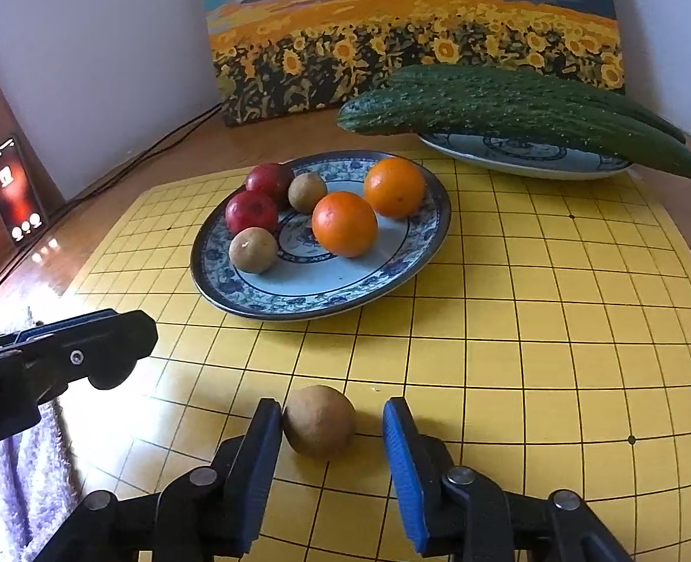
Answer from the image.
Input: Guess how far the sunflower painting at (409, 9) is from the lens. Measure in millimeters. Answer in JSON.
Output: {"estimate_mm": 306}
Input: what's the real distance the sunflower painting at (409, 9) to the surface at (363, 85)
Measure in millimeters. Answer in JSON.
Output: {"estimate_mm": 108}
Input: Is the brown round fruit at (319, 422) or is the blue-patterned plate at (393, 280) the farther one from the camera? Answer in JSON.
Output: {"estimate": "blue-patterned plate"}
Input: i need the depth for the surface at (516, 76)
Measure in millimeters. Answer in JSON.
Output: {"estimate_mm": 240}
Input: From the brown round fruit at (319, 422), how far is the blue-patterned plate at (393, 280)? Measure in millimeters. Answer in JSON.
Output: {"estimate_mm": 74}
